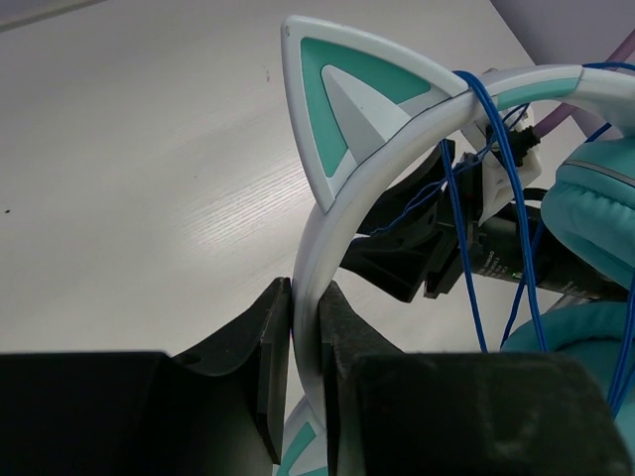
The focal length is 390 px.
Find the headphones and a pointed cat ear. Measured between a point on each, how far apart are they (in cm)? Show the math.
Headphones: at (371, 103), depth ≈ 10.8 cm
Pointed cat ear: at (355, 84), depth ≈ 10.7 cm
Difference in the image plane ≈ 0.7 cm
Depth difference = 10.8 - 10.7 = 0.1 cm
Straight-line distance = √(difference in the image plane² + depth difference²) = √(0.7² + 0.1²) = 0.7 cm
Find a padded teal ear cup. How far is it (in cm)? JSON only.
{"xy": [585, 332], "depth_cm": 18.3}
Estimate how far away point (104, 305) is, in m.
0.437
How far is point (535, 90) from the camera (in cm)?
10.8
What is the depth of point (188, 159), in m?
0.497
